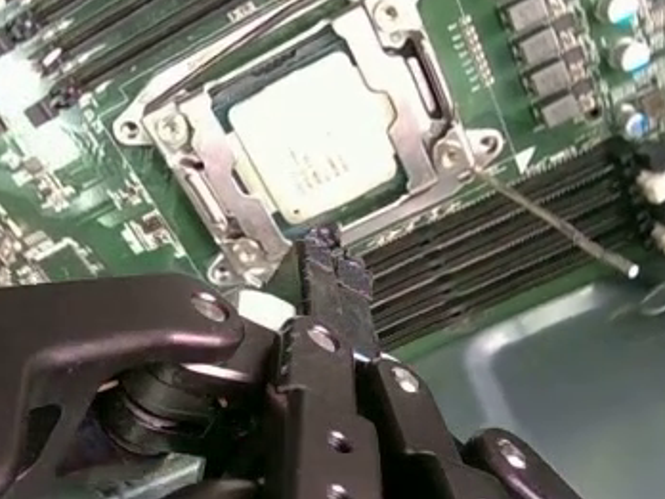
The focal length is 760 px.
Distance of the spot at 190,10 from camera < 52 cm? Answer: Yes.
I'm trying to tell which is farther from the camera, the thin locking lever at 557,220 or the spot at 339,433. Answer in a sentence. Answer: In this photo, of the thin locking lever at 557,220 and the spot at 339,433, the more distant one is the thin locking lever at 557,220.
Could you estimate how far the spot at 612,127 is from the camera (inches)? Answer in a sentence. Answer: The estimated depth of the spot at 612,127 from the camera is 9.6 in.
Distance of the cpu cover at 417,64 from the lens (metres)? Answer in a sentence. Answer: In this image, the depth of the cpu cover at 417,64 is roughly 0.225 m.
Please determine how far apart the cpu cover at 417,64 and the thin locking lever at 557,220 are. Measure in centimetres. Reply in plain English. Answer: Straight-line distance, the cpu cover at 417,64 to the thin locking lever at 557,220: 7.1 cm.
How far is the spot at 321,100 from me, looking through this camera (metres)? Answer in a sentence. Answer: The spot at 321,100 has a depth from the camera of 0.222 m.
